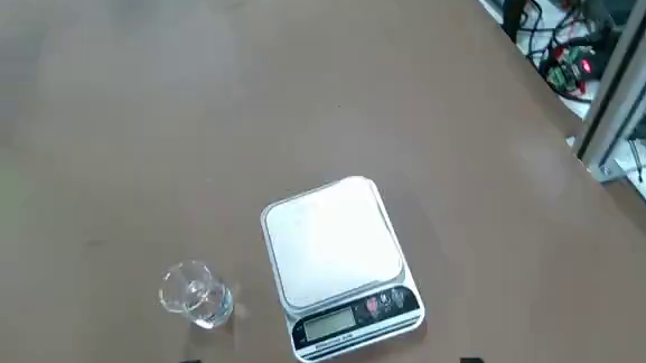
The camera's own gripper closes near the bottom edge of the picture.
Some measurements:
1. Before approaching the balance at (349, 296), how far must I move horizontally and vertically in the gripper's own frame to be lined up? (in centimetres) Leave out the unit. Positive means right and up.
-0.3, -7.7
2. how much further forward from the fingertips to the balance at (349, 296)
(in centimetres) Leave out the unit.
31.1
